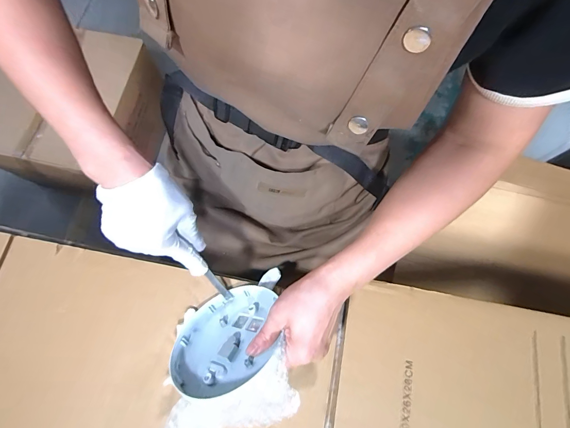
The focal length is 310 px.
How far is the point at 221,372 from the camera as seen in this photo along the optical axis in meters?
0.32

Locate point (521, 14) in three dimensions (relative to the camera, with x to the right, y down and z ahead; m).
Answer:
(0.120, -0.101, 0.155)

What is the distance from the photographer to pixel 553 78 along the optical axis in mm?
208

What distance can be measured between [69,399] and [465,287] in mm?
757

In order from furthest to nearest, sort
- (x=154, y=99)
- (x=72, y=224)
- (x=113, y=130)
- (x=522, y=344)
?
(x=72, y=224)
(x=154, y=99)
(x=522, y=344)
(x=113, y=130)

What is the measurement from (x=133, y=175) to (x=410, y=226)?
0.27 meters

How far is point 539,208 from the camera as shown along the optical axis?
2.571 feet

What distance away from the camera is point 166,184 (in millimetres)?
301

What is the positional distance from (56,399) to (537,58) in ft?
1.84

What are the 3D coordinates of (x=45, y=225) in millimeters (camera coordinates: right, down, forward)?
(-1057, 51, 1349)

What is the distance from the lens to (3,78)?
1.00 metres

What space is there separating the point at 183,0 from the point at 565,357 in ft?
1.79

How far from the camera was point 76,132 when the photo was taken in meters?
0.27

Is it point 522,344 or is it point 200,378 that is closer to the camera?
point 200,378

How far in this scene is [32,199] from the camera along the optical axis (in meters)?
1.37

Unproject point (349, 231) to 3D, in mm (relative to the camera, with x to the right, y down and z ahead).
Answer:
(97, 27, 462)

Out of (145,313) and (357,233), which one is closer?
(145,313)

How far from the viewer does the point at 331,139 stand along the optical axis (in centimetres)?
23.7

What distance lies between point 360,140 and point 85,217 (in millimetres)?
1396

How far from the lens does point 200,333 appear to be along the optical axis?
1.229 ft

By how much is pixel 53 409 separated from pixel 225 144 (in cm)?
37.3

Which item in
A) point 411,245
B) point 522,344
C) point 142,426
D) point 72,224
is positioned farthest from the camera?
point 72,224

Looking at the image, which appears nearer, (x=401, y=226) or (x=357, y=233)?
(x=401, y=226)
